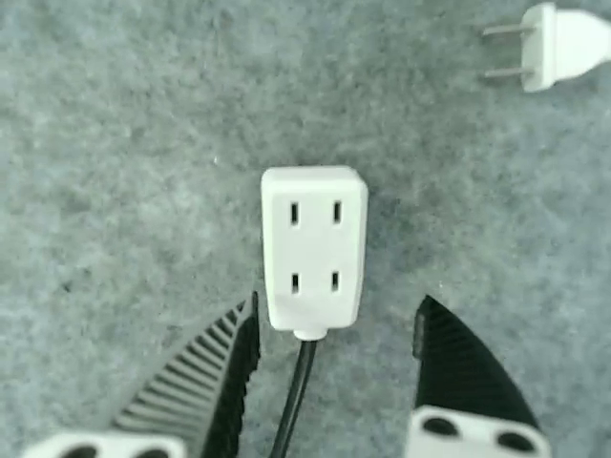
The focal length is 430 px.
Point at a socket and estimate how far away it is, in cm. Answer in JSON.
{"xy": [314, 250], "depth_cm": 12.4}
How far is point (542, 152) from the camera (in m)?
0.148
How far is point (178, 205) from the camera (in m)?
0.139
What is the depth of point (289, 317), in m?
0.132
